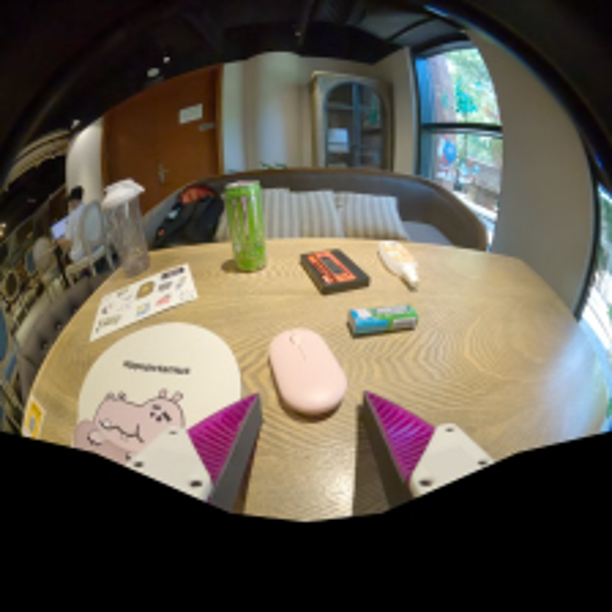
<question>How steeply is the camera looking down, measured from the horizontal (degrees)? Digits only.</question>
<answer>37</answer>
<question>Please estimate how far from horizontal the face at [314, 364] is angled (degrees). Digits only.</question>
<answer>4</answer>
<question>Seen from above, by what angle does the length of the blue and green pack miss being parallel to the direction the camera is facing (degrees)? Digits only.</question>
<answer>88</answer>
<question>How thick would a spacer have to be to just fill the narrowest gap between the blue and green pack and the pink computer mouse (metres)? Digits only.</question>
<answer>0.04</answer>
